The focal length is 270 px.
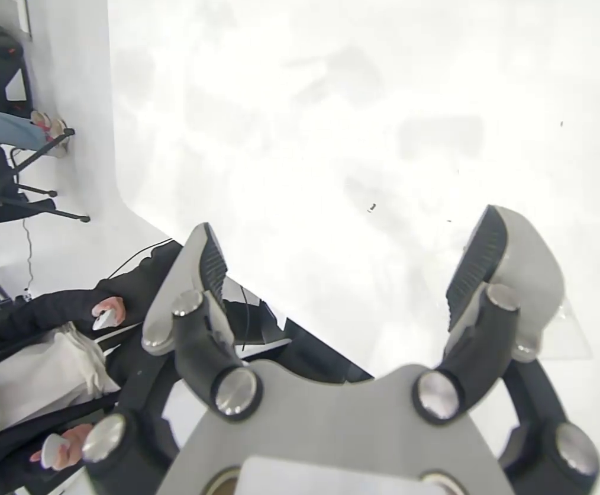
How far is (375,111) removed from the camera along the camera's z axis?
0.230 metres

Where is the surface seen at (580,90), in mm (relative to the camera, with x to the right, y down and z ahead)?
(201, -111, 146)

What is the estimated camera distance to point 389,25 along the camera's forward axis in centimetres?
19.6

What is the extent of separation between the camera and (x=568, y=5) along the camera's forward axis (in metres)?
0.131

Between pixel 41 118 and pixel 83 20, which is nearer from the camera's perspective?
pixel 83 20

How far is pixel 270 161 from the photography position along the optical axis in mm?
323

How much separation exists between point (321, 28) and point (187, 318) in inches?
11.07

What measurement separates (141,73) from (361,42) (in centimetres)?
34.5

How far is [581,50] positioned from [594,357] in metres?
0.247

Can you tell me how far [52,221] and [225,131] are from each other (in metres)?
3.176

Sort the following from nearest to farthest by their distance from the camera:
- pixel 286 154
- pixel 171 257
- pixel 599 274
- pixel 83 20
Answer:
pixel 599 274, pixel 286 154, pixel 171 257, pixel 83 20

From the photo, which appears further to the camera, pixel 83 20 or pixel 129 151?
pixel 83 20

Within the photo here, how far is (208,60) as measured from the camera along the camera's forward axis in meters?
0.318

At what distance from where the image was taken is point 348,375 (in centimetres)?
74.9

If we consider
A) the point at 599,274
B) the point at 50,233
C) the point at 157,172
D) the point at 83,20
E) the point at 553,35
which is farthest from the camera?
the point at 50,233

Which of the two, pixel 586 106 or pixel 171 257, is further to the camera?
pixel 171 257

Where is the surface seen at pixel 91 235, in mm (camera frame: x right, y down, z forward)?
(-1646, -139, 2426)

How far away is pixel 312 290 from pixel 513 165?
26.6 centimetres

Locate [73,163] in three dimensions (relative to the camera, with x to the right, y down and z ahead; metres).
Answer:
(-1.675, -0.667, 2.192)

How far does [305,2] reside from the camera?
0.746 ft

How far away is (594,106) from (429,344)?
10.24 inches

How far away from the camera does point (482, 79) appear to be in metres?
0.174

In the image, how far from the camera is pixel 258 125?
313 millimetres
